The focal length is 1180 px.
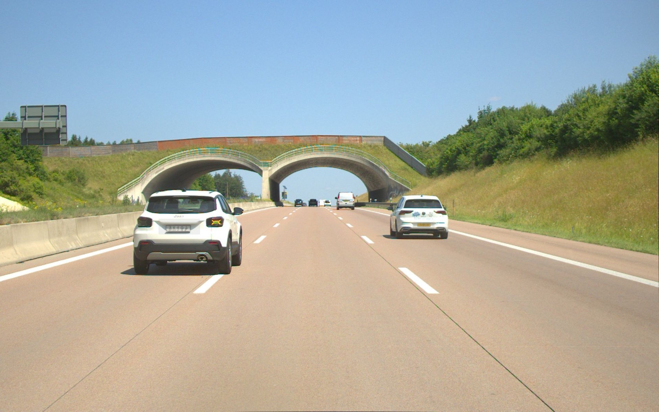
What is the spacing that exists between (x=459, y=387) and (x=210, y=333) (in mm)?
4137

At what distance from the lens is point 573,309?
15443 millimetres

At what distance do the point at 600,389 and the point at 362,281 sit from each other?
35.7ft

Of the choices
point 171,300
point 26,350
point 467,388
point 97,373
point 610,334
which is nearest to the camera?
point 467,388

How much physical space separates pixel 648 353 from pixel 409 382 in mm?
2987

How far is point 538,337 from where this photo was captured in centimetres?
1250

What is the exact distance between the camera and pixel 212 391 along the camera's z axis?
9.02 meters

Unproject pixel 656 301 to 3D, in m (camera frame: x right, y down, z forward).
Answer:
(4.65, 1.40, 16.62)

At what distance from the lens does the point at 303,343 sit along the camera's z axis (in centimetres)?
1185

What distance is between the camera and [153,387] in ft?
30.0

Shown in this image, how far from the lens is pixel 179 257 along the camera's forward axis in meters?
19.1

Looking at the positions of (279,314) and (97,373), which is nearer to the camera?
(97,373)

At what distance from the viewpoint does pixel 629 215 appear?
45.4 m

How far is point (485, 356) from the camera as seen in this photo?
35.9 feet

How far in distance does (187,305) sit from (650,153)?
52382 mm

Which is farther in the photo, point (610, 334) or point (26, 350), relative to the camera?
point (610, 334)

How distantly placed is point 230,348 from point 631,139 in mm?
68337

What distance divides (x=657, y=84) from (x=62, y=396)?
65.3m

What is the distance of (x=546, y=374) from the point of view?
9.94m

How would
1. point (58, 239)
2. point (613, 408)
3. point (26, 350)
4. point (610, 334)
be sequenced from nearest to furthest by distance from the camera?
point (613, 408), point (26, 350), point (610, 334), point (58, 239)

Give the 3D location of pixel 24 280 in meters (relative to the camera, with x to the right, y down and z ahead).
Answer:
(-5.08, 1.30, 19.71)

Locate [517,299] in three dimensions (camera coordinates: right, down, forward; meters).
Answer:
(2.72, 1.39, 16.82)

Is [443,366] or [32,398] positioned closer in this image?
[32,398]
